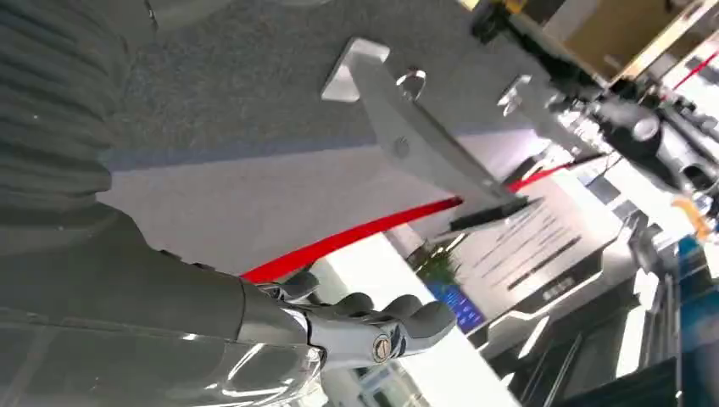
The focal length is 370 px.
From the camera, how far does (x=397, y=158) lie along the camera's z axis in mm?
1639

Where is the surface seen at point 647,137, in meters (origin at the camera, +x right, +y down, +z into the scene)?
(1.284, -0.308, 1.623)

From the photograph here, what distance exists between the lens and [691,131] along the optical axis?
1615mm

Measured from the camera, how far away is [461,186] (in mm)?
1480

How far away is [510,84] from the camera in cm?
357.5

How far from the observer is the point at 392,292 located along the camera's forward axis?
3.81m

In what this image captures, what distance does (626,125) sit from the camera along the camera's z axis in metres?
1.65

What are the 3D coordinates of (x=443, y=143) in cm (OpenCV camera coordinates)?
(35.4, -26.6, 155.3)

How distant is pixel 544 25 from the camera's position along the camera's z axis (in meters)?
2.54

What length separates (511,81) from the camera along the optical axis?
353.9 centimetres

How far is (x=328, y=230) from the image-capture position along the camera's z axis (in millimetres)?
3792
